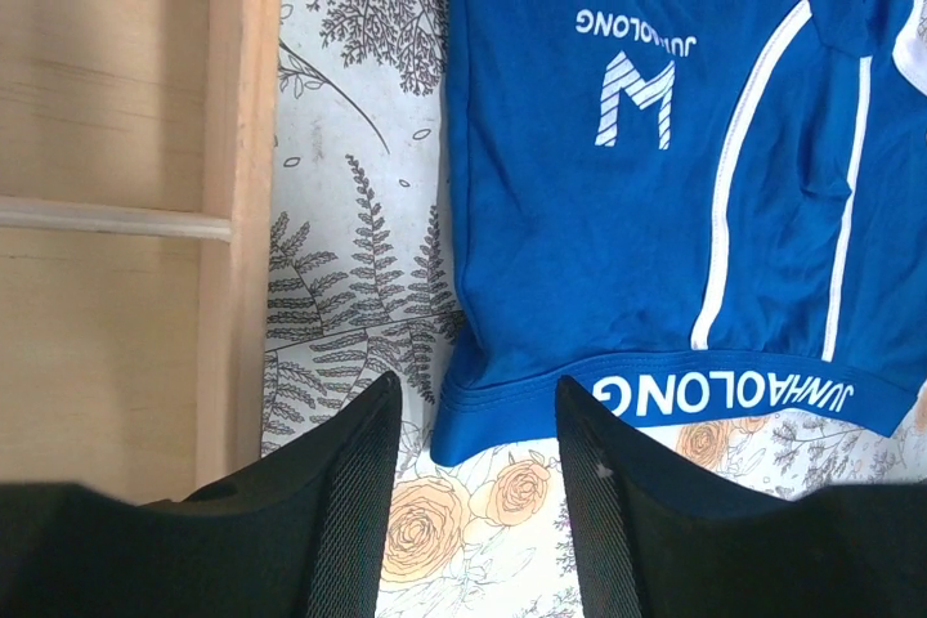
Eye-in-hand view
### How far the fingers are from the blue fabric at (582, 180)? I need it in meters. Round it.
0.08

